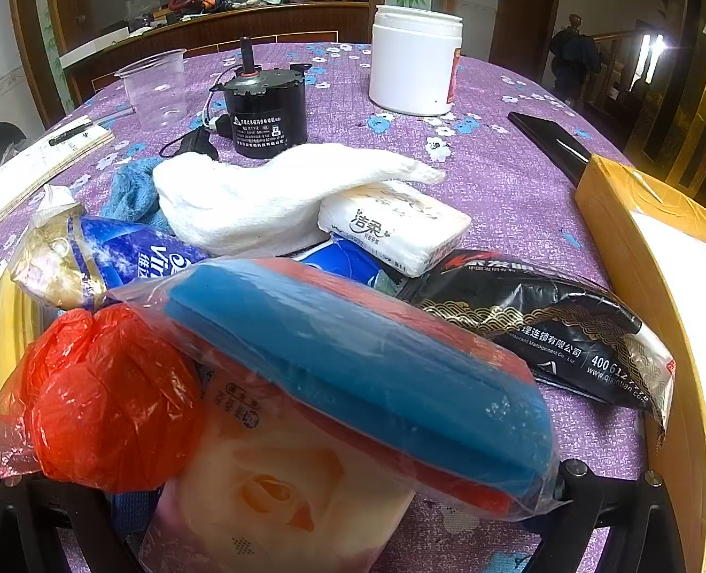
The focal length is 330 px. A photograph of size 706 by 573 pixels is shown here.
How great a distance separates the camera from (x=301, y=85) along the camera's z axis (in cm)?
20.0

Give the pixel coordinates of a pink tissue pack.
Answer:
(280,513)

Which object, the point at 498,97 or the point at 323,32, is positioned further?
the point at 323,32

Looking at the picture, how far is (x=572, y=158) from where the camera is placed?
0.892 feet

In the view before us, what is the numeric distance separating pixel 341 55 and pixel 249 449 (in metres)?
0.579

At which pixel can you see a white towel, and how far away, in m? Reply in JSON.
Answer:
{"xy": [264, 193], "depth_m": 0.132}

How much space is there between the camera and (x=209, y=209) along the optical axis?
0.133 meters

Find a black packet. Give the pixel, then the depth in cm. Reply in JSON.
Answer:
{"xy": [548, 326], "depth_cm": 11.3}

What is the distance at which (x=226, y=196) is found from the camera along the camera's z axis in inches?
5.26

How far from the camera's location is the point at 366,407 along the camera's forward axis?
0.056 metres

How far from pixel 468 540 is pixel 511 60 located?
5.174 m

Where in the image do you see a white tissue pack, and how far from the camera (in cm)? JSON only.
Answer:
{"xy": [393, 227], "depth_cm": 12.8}

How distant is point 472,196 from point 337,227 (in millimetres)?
120

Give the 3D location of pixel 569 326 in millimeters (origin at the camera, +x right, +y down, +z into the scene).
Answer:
(87, 14, 111)

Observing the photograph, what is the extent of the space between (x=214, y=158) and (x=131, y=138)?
0.168 metres

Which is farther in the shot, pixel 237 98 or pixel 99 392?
pixel 237 98

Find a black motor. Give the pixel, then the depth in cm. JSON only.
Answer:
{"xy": [264, 112], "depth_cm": 19.3}

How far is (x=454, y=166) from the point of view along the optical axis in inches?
9.26

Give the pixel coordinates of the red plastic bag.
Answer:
(104, 406)

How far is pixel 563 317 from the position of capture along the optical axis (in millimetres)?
112

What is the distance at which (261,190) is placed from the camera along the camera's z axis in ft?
0.434

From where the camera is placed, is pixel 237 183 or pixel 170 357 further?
pixel 237 183

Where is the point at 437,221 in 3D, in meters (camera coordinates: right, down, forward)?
(0.036, -0.028, 0.135)
